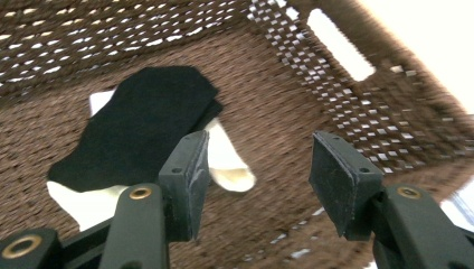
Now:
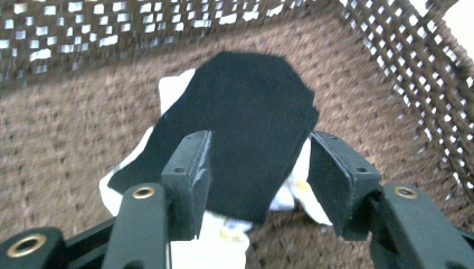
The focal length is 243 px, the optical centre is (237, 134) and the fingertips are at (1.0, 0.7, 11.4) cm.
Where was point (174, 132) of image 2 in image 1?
[99, 132]
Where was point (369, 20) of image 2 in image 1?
[269, 31]
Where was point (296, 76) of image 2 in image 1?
[205, 79]
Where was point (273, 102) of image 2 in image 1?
[178, 100]
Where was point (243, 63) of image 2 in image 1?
[160, 74]
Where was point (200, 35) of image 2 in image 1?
[132, 57]
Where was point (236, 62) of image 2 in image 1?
[155, 74]
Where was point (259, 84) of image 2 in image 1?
[170, 88]
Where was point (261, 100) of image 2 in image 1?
[169, 99]
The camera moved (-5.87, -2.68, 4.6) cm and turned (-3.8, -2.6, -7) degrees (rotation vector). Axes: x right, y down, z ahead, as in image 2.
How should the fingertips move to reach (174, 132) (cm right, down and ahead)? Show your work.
Same point in image 1: (99, 132)
Lens distortion: small
Corrected for the turn = (99, 132) rotated by (3.8, 2.6, 7) degrees = (115, 100)
Parallax in x = 115 − 174 = -59 px
Pixels from centre = 115 − 237 = -122 px
Depth = (focal length × move right − pixels from centre × move ahead) ÷ parallax = (243 × (-5.87) − (-122) × 4.6) ÷ (-59) = (-1426.41 − (-561.2)) ÷ (-59) = -865.21 ÷ (-59) = 14.7 cm
Right of the camera = (x − centre x) × depth ÷ focal length = (174 − 237) × 14.7 ÷ 243 = -3.8 cm
Down from the camera = (y − centre y) × depth ÷ focal length = (132 − 134) × 14.7 ÷ 243 = -0.1 cm
From the fingertips = (right, down, depth) − fingertips = (-3.8, -0.1, 14.7) − (1.0, 0.7, 11.4) = (-4.8, -0.8, 3.3) cm
Between the fingers? no
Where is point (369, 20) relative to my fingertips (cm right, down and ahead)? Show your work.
Same point in image 1: (269, 31)
Lens distortion: small
Corrected for the turn = (269, 31) rotated by (3.8, 2.6, 7) degrees = (295, 16)
Parallax in x = 295 − 369 = -74 px
Pixels from centre = 295 − 237 = 58 px
Depth = (focal length × move right − pixels from centre × move ahead) ÷ parallax = (243 × (-5.87) − 58 × 4.6) ÷ (-74) = (-1426.41 − 266.8) ÷ (-74) = -1693.21 ÷ (-74) = 22.9 cm
Right of the camera ≈ 12.5 cm
Down from the camera ≈ -10.9 cm
From the fingertips = (right, down, depth) − fingertips = (12.5, -10.9, 22.9) − (1.0, 0.7, 11.4) = (11.5, -11.6, 11.5) cm
Between the fingers? no
